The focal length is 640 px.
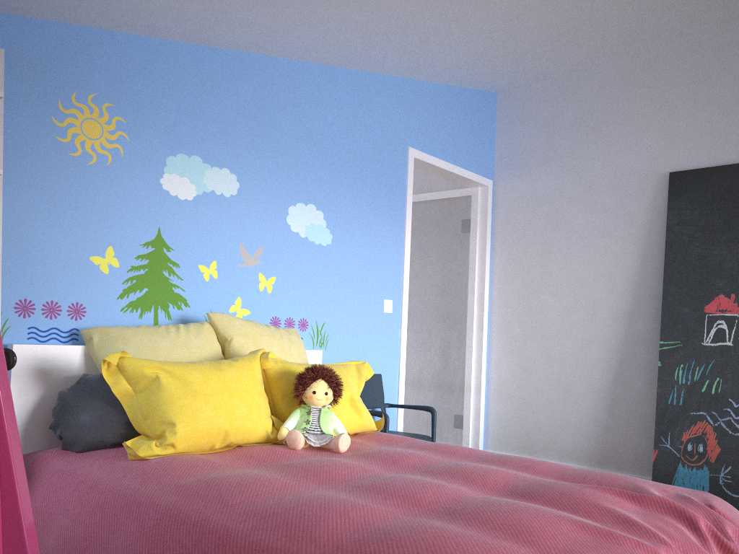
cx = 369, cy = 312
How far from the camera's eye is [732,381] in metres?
3.62

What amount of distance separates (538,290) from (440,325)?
820mm

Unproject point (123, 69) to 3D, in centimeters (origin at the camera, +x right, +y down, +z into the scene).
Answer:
(-103, -102, 269)

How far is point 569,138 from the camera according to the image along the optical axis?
4.53 meters

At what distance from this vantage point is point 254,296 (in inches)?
126

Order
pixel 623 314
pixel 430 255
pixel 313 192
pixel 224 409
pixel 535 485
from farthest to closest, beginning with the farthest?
pixel 430 255, pixel 623 314, pixel 313 192, pixel 224 409, pixel 535 485

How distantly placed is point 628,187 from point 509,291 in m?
1.09

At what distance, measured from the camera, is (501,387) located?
477 centimetres

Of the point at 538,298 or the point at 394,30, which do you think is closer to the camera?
the point at 394,30

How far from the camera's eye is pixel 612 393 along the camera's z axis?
4.22m

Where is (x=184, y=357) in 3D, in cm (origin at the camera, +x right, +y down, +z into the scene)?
(-73, 18, 251)

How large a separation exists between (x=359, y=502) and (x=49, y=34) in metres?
2.14

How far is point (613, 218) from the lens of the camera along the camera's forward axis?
14.1ft

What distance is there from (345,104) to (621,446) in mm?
2778

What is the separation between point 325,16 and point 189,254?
1209 millimetres

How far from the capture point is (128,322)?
2709mm

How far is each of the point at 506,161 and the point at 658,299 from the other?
1546 millimetres

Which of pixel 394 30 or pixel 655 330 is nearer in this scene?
pixel 394 30

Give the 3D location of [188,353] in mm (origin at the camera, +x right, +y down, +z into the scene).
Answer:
(-717, 165, 2534)

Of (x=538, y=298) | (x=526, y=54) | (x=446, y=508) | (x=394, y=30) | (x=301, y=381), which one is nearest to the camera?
(x=446, y=508)

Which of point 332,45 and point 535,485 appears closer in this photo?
point 535,485

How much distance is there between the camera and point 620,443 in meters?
4.17

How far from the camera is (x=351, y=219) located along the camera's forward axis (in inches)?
147
